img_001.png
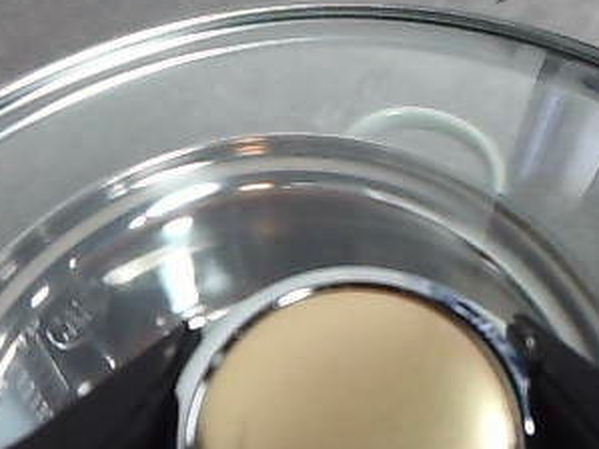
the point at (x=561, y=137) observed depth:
183mm
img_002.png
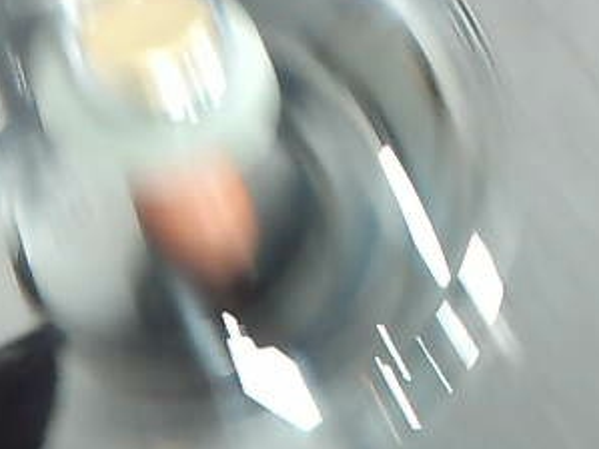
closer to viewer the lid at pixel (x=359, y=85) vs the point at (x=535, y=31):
the lid at pixel (x=359, y=85)
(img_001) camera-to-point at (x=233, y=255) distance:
174mm
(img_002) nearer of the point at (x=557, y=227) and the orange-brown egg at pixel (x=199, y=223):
the orange-brown egg at pixel (x=199, y=223)
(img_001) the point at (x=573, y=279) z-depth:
174mm
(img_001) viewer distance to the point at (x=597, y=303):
172mm
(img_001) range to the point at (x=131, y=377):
113mm
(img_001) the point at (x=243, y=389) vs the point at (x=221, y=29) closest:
the point at (x=243, y=389)
